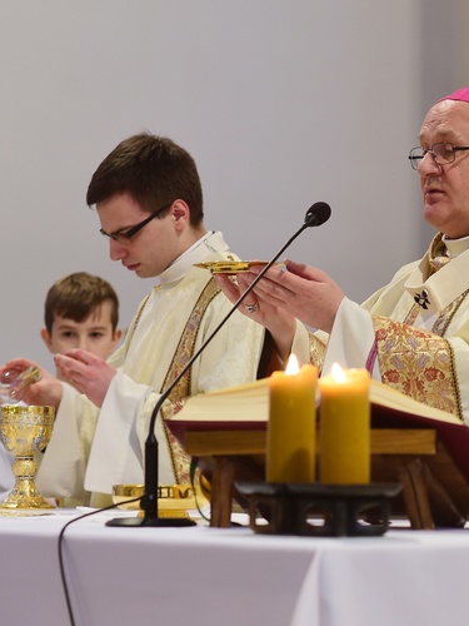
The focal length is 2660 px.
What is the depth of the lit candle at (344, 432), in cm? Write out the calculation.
Edges: (337, 365), (337, 485)
Real size: about 16.5 cm
Apparent size = 485 - 365 = 120 px
Distance = focal length * real size / apparent size = 2660 * 16.5 / 120 = 365.8 cm
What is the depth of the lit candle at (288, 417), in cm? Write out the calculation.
Edges: (295, 366), (292, 483)
Real size: about 16.4 cm
Apparent size = sqrt((295 - 292)^2 + (483 - 366)^2) = 117 px
Distance = focal length * real size / apparent size = 2660 * 16.4 / 117 = 372.9 cm
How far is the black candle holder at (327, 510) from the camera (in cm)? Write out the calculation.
Edges: (238, 490), (400, 490)
Real size: about 22.4 cm
Apparent size = 400 - 238 = 162 px
Distance = focal length * real size / apparent size = 2660 * 22.4 / 162 = 367.8 cm
